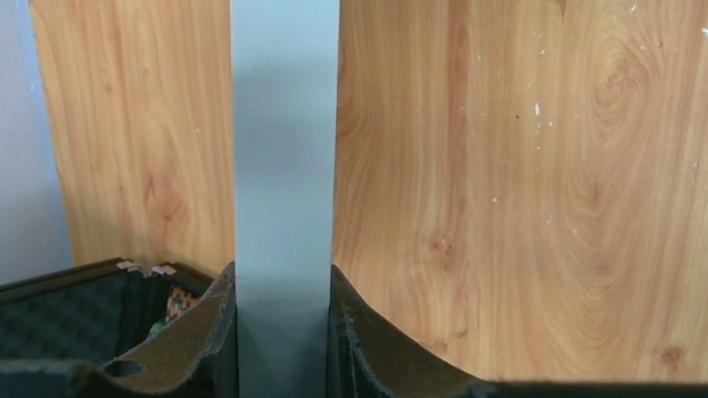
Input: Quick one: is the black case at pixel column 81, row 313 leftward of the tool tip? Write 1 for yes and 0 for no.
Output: 1
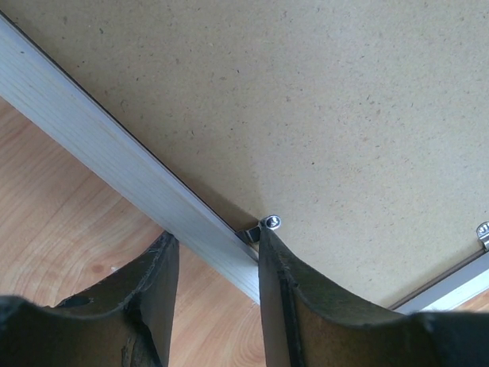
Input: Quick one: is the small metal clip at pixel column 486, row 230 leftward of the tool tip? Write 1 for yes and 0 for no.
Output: 0
